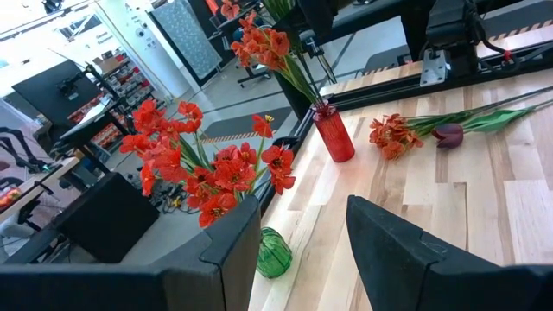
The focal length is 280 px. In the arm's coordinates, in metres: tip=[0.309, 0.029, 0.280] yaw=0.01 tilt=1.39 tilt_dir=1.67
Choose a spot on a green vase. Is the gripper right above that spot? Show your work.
Green vase: pixel (276, 253)
Spot straight below the gripper: below the image
Error right in the image ≈ -0.138 m
Error up in the image ≈ 0.214 m
Image right, in the arm's axes = (cos(yaw), sin(yaw)) = (cos(0.01), sin(0.01)) = (1.000, 0.010)
Image up, in the arm's axes = (-sin(yaw), cos(yaw)) = (-0.010, 1.000)
Move = error right × image right + error up × image up = -0.138 × (1.000, 0.010) + 0.214 × (-0.010, 1.000) = (-0.140, 0.213) m
Goal = tip + move = (0.309, 0.029) + (-0.140, 0.213) = (0.169, 0.242) m
Length of the move = √((-0.140)² + 0.213²) = 0.255 m
Lined up (within 0.02 m)? 0.255 ≥ 0.02, so no
